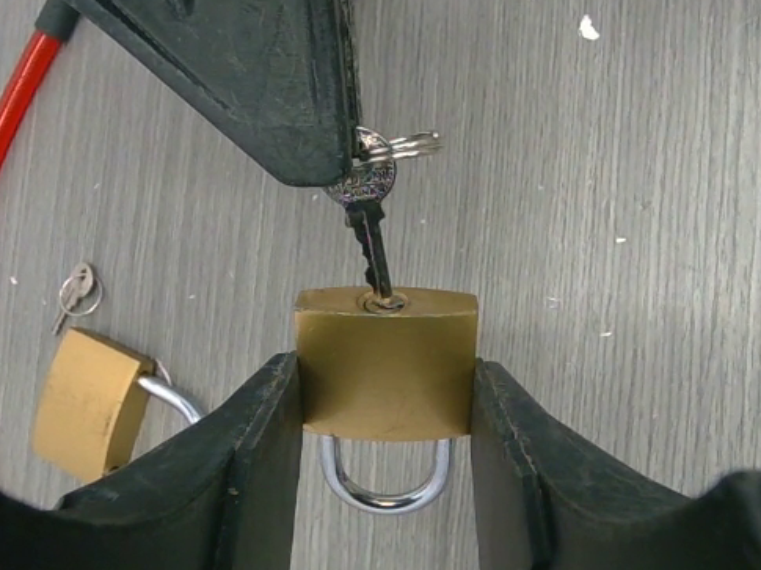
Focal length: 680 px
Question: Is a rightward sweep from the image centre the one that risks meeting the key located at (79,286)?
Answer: no

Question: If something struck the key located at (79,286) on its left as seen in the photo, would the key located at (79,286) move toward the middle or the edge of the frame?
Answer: the middle

